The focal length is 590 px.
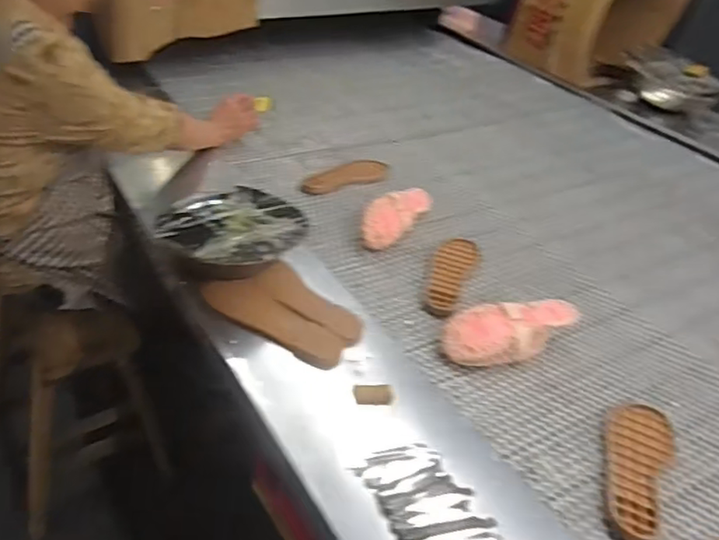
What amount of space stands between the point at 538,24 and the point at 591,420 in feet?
4.472

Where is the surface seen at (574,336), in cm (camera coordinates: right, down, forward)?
(32.5, 10.3, 102.6)

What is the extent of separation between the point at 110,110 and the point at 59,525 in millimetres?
968

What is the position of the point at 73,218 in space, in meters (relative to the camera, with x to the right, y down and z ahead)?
(-0.497, -0.090, 0.947)

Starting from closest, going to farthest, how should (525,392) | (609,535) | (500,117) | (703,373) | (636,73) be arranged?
(609,535) < (525,392) < (703,373) < (500,117) < (636,73)

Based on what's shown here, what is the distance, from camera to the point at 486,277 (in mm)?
1088

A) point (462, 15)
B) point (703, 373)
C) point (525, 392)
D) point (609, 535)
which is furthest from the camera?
point (462, 15)

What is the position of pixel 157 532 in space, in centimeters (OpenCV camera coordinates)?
(-48.5, 62.2, 135.2)

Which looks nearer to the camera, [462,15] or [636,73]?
[636,73]

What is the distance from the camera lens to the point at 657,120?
1.759 meters

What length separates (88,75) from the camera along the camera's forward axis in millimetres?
777

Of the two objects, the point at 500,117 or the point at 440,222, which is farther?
the point at 500,117

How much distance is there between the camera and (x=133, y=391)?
1290mm

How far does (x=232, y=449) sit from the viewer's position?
1.424 m

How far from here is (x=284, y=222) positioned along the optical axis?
3.023 ft

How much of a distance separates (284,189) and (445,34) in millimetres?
1097

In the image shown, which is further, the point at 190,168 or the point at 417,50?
the point at 417,50

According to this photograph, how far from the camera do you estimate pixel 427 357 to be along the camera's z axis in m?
0.913

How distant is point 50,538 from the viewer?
1232 millimetres

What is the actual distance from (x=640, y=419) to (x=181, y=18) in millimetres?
1245

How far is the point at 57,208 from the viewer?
90.8cm

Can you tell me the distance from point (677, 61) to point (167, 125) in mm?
1483

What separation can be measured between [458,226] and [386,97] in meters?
0.570
